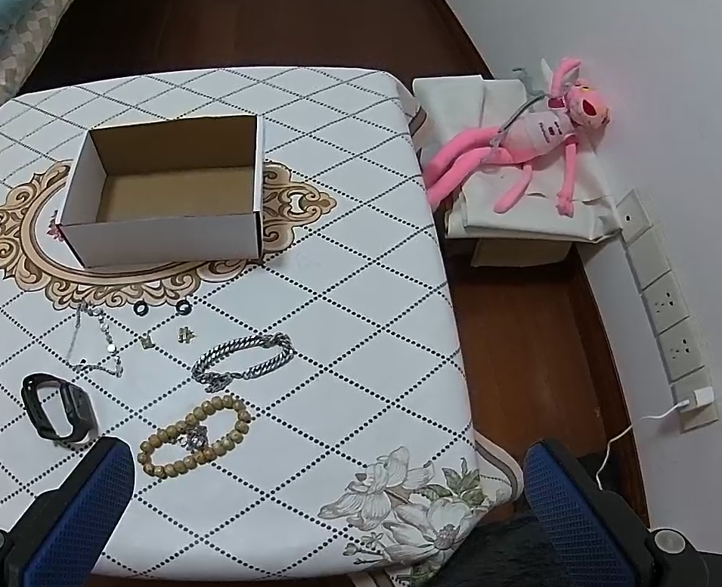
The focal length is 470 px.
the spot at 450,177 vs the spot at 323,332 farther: the spot at 450,177
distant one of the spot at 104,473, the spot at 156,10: the spot at 156,10
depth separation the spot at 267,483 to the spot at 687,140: 0.26 meters
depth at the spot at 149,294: 0.39 meters
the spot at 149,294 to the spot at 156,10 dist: 1.47 meters
